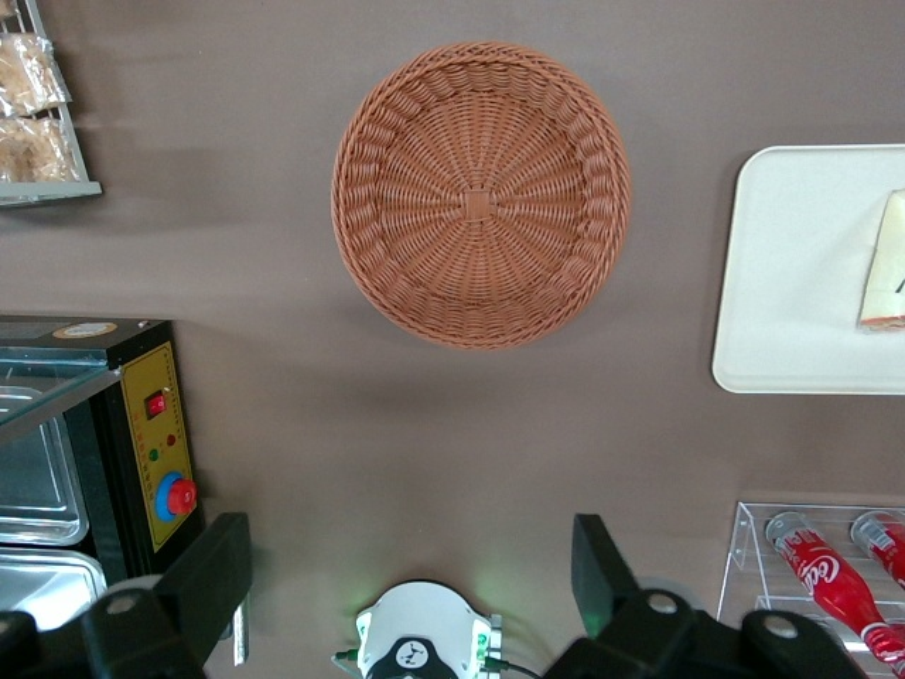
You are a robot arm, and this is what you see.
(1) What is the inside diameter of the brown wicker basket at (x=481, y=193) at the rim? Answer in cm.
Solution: 27.4
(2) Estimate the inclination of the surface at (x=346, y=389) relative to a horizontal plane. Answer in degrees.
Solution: 0
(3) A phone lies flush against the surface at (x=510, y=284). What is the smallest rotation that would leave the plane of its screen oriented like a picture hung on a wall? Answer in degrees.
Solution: 88
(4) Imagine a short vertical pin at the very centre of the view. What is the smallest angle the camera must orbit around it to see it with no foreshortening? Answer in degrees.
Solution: 72
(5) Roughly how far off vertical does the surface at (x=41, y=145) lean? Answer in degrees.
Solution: 78
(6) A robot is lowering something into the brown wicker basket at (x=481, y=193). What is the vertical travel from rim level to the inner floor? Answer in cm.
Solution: 4.6
